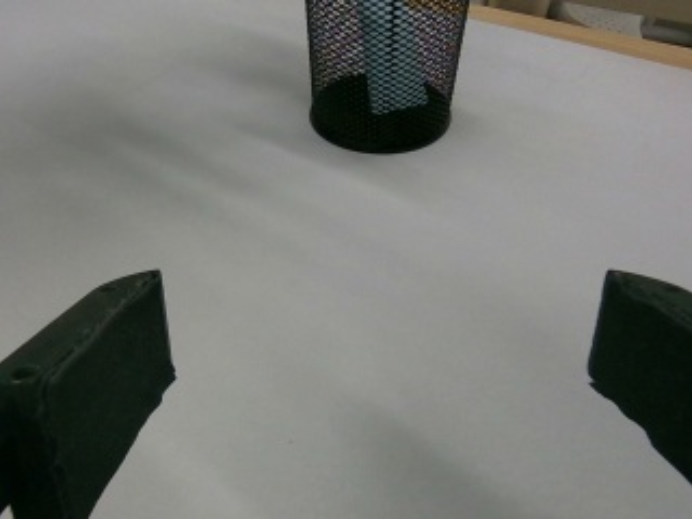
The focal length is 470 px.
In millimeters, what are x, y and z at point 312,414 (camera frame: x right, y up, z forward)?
(-11, -51, 154)

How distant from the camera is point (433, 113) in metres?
0.252

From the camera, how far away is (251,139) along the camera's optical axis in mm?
266

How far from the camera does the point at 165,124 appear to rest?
280mm

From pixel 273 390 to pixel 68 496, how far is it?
0.329 feet

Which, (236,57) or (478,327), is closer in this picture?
(478,327)

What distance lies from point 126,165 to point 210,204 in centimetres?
6.3

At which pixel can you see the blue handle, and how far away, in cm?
(392, 65), 22.4 cm

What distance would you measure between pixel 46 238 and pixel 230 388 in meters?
0.123

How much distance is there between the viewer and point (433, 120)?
25.4 cm

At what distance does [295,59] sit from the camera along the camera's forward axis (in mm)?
338

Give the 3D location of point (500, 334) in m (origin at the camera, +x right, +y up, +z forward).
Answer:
(0.057, -0.028, 0.175)

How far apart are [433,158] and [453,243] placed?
64 mm

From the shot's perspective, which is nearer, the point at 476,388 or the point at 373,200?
the point at 476,388

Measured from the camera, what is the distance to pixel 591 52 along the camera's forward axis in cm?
34.1

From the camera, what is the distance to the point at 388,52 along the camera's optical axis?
219 mm

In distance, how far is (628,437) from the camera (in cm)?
14.7

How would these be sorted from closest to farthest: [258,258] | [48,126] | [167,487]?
[167,487], [258,258], [48,126]
